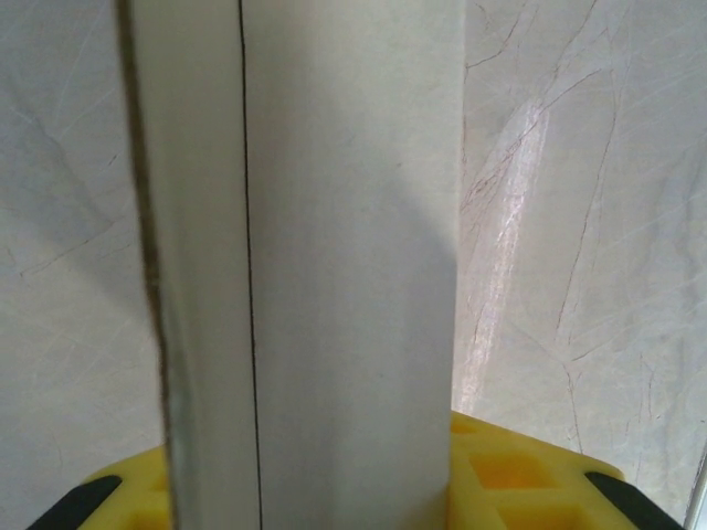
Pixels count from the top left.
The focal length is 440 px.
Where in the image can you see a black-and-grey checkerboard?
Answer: I don't see any black-and-grey checkerboard in this image.
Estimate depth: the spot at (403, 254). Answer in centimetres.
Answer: Looks like 6.1 centimetres.
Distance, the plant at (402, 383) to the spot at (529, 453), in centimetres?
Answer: I can't answer that: there isn't a plant in the photo.
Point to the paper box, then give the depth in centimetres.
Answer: (344, 221), 6.0 centimetres
